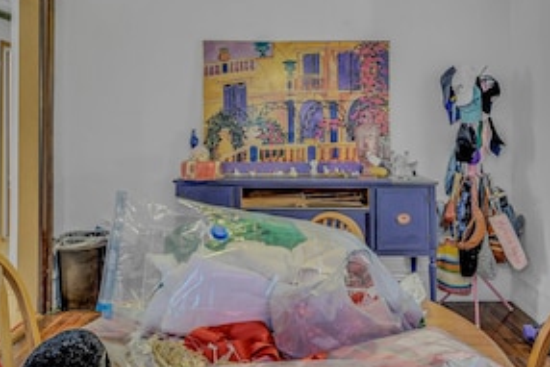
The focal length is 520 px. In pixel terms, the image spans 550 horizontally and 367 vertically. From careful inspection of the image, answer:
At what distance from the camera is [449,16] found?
3.43 meters

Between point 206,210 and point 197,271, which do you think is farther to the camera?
point 206,210

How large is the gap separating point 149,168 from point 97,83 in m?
0.69

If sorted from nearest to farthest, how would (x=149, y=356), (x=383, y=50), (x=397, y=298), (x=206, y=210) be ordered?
(x=149, y=356) < (x=397, y=298) < (x=206, y=210) < (x=383, y=50)

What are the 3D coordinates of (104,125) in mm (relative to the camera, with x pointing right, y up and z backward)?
(-1177, 410, -3546)

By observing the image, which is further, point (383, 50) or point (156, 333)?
point (383, 50)

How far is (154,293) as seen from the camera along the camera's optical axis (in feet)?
3.95

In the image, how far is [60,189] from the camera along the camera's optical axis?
353cm

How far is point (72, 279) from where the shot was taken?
3108mm

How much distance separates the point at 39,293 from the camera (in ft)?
11.0

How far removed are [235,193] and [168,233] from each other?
1.79 meters

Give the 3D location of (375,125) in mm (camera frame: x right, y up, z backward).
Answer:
(685, 402, -3473)

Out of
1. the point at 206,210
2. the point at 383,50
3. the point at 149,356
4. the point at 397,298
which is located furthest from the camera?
the point at 383,50

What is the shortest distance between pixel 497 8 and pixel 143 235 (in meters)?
3.10

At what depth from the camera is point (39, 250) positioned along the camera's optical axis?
131 inches

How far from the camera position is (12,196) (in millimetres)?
3585

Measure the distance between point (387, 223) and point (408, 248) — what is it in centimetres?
19

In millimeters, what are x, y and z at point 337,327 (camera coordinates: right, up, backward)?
(123, -280, -1048)

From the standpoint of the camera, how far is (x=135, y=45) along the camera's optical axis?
3.48 m

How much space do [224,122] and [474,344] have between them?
8.22ft

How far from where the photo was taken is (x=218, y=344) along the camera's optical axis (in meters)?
1.04

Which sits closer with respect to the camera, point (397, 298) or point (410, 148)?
point (397, 298)

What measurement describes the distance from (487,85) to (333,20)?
1.09 m
